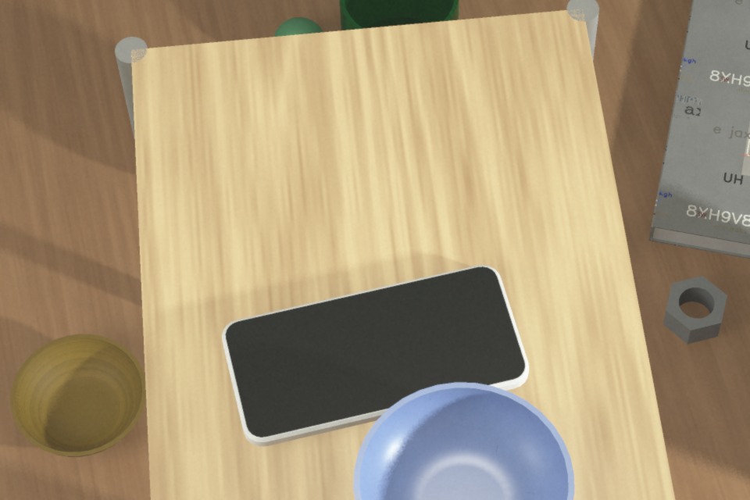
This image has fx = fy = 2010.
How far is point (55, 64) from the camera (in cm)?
152.0
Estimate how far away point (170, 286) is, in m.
1.064
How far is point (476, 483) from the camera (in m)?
0.998
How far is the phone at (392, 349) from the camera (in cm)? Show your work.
Physical span: about 14.9 cm
Edge pixels: (232, 387), (514, 321)
Span in pixels = sqrt((514 - 232)^2 + (387 - 321)^2) = 290 px
Distance from the camera = focal length * physical span / span in pixels = 2010 * 14.9 / 290 = 103.3 cm
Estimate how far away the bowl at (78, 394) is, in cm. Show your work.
Physical span: about 8.6 cm
Edge pixels: (78, 334), (78, 456)
Span in pixels = 456 - 334 = 122 px
Distance from the camera = focal length * physical span / span in pixels = 2010 * 8.6 / 122 = 141.7 cm
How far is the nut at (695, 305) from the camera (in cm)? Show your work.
Physical span: about 4.8 cm
Edge pixels: (687, 343), (702, 276)
Span in pixels = sqrt((702 - 687)^2 + (343 - 276)^2) = 69 px
Distance from the camera = focal length * physical span / span in pixels = 2010 * 4.8 / 69 = 139.8 cm
